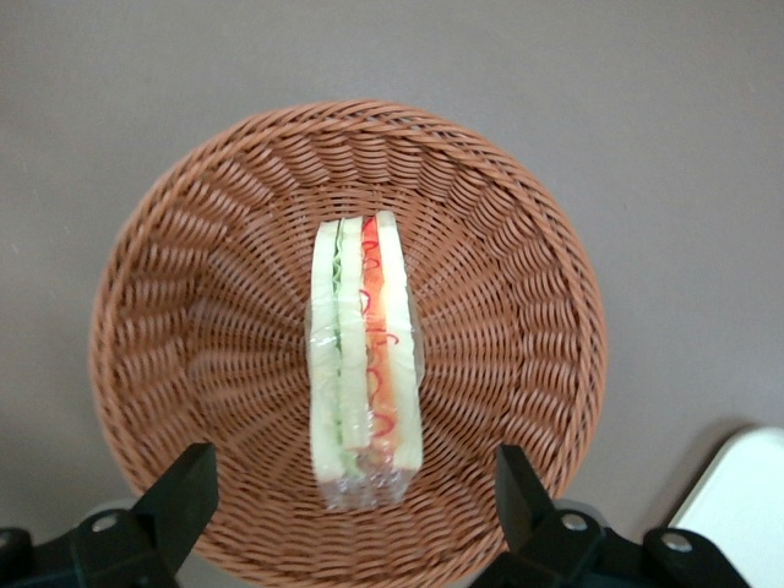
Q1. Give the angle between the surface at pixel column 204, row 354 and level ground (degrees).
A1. Approx. 6 deg.

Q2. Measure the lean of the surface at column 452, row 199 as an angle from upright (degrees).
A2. Approx. 26 deg.

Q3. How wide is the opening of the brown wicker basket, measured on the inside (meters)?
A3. Approx. 0.267 metres.

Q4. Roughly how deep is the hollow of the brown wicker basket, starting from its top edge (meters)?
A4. Approx. 0.046 metres.

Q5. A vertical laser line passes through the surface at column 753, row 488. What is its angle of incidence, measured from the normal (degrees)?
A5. Approx. 2 deg.

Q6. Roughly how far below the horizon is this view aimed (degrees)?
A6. Approx. 84 deg.

